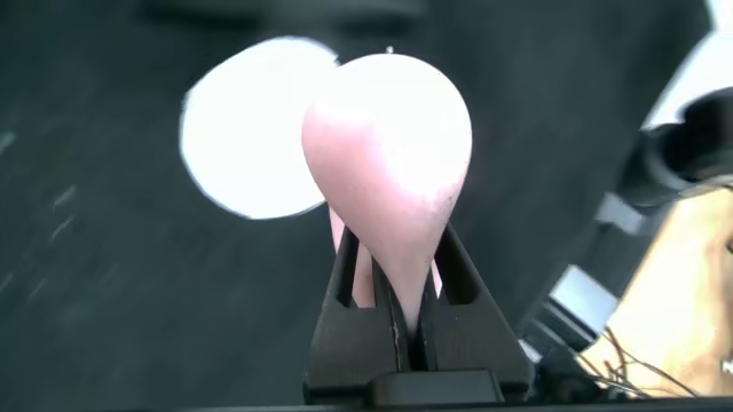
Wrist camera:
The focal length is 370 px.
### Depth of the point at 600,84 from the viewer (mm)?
402

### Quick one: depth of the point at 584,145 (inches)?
15.6

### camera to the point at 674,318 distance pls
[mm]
1746

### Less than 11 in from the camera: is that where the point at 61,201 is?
Yep

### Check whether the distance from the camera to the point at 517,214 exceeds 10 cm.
Yep

